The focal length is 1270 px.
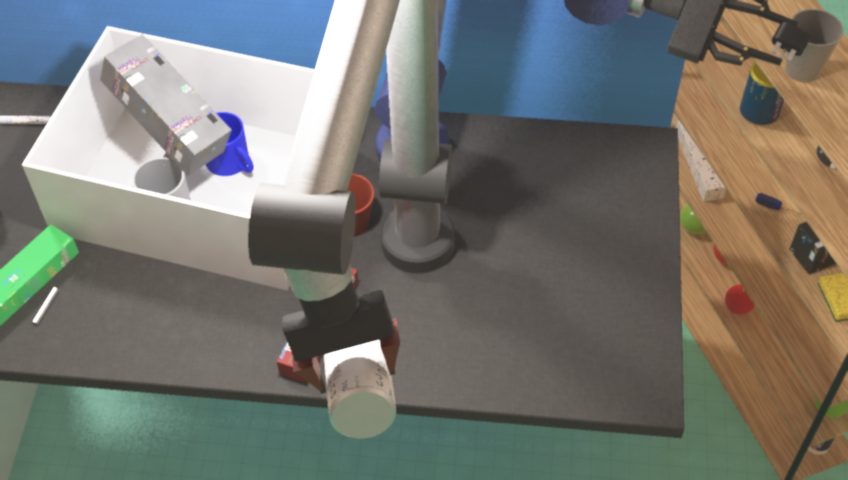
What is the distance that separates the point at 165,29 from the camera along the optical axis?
7.402 ft

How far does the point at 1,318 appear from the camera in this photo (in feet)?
6.265

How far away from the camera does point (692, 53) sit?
5.659 ft

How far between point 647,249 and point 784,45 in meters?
0.410

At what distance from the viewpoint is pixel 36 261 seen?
6.361 feet

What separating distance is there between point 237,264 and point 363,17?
2.277ft

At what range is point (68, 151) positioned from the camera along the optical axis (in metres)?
2.003

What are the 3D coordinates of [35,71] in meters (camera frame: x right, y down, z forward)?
(-0.728, -0.316, 2.382)

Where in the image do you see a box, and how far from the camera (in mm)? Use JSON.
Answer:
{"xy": [164, 104], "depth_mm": 1909}

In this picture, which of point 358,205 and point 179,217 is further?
point 358,205

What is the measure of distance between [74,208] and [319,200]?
778 mm

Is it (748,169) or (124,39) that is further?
(748,169)

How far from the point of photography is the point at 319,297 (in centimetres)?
132.9

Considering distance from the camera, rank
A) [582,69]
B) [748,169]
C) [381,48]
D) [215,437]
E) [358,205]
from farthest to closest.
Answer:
[215,437]
[748,169]
[582,69]
[358,205]
[381,48]

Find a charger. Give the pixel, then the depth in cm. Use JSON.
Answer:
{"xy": [790, 40], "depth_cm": 170.8}

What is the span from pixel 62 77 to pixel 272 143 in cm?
52.5

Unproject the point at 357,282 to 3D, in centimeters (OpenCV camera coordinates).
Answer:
(-10.2, 6.5, 195.1)

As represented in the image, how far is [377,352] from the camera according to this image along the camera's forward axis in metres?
1.441

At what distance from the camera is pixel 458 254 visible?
6.512 feet
